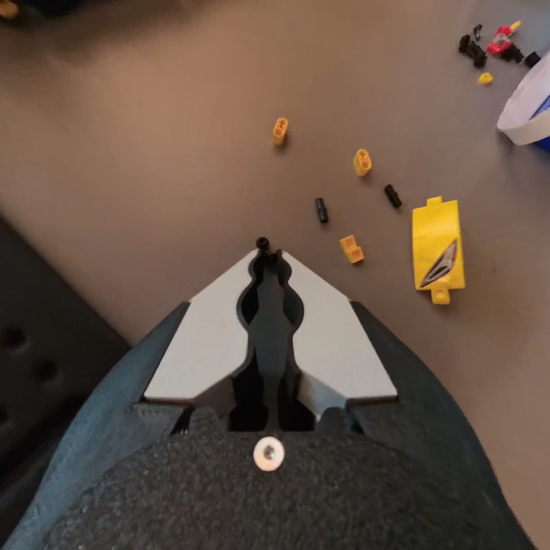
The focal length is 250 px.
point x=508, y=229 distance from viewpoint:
17.5 centimetres
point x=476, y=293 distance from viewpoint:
16.1 centimetres
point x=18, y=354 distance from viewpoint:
11.3 centimetres
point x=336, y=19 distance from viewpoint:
21.1 centimetres
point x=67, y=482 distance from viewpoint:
4.8 centimetres
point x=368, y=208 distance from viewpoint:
17.0 centimetres
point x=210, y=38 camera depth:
19.4 centimetres
